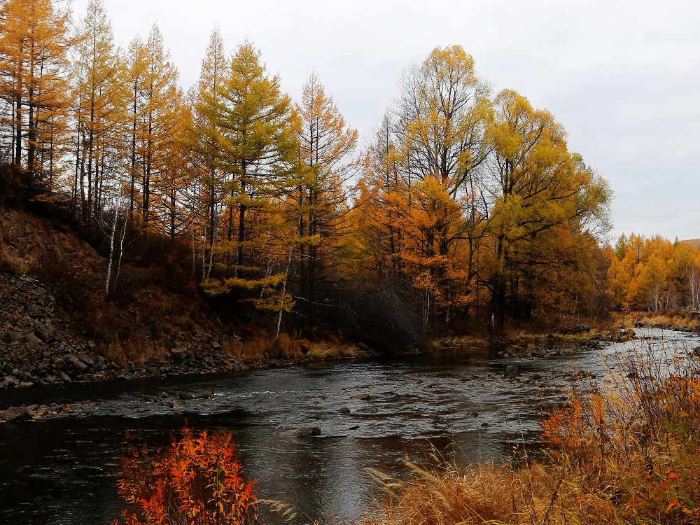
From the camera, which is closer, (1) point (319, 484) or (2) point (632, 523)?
(2) point (632, 523)

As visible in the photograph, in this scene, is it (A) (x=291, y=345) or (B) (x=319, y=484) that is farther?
(A) (x=291, y=345)

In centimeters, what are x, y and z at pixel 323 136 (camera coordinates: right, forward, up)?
(-139, 3420, 645)

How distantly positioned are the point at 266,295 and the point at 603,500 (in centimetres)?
2652

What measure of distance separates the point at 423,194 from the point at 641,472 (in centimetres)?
2866

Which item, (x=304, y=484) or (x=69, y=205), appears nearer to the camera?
(x=304, y=484)

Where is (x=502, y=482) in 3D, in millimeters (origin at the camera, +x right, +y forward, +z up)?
(1466, 6832, -2089)

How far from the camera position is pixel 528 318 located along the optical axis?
40.8m

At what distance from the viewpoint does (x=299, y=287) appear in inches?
1306

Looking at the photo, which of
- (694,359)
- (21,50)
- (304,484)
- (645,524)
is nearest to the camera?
(645,524)

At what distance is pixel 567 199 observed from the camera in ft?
122

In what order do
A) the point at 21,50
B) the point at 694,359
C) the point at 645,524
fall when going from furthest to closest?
the point at 21,50 → the point at 694,359 → the point at 645,524

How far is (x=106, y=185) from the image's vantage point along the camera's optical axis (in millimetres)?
30806

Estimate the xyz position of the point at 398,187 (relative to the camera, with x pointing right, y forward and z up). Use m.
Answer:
(2.62, 37.16, 4.21)

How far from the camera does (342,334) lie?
3201 centimetres

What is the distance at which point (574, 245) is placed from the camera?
39338 mm

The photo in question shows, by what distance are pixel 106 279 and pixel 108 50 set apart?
31.7 feet

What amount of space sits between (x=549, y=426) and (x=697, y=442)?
6.39ft

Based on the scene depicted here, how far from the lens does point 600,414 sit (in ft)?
25.5

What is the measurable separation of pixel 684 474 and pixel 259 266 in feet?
93.7

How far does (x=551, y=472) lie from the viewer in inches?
289

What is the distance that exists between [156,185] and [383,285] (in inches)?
472

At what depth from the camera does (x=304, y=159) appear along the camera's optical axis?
3388 cm
